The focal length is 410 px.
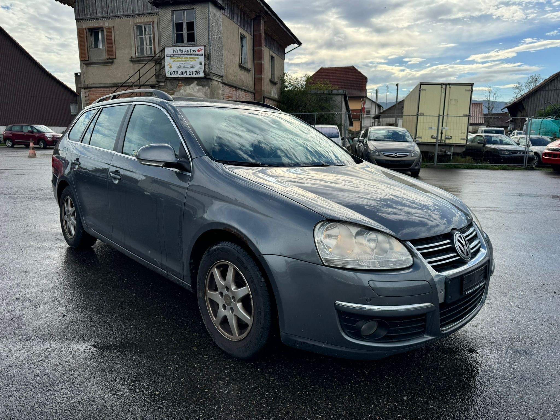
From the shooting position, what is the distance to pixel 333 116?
25.5 metres

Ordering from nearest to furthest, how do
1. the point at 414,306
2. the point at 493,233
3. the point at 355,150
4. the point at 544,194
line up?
the point at 414,306 < the point at 493,233 < the point at 544,194 < the point at 355,150

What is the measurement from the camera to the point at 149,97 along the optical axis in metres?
3.56

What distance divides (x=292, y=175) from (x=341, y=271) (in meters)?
0.93

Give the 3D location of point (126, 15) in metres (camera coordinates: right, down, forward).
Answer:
(-7.49, -9.50, 20.02)

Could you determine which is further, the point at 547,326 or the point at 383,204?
the point at 547,326

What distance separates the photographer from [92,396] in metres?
2.18

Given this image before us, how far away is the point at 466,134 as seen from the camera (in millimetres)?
17594

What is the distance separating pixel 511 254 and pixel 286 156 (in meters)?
3.29

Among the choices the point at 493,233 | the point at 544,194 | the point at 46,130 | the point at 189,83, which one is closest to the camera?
the point at 493,233

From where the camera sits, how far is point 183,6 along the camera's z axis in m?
18.9

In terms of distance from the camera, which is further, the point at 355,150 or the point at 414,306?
the point at 355,150

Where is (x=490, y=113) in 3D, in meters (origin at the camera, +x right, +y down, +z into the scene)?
(37.37, -17.03, 72.69)

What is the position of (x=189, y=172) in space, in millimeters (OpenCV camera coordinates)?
(-613, -251, 2781)

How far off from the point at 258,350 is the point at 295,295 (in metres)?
0.46

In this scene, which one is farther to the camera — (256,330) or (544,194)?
(544,194)

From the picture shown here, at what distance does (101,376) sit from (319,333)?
50.6 inches

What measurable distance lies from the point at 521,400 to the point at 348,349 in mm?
986

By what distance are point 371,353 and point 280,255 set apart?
699 millimetres

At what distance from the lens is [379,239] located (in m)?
2.18

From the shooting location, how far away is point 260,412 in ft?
6.82

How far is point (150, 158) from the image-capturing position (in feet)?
9.30

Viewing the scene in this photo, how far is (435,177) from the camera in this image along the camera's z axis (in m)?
13.2
